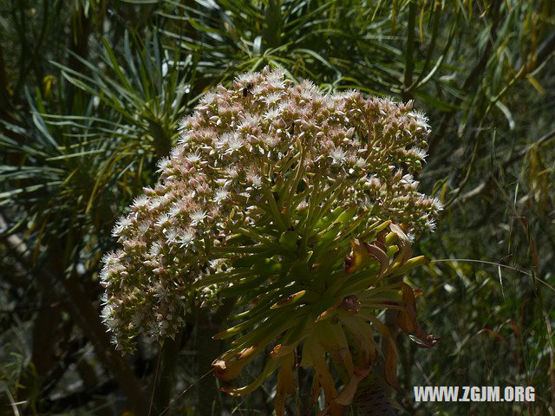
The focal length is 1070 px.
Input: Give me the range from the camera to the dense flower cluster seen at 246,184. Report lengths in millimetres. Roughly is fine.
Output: The distance between the lens and the dense flower cluster seen at 246,184 is 721 millimetres.
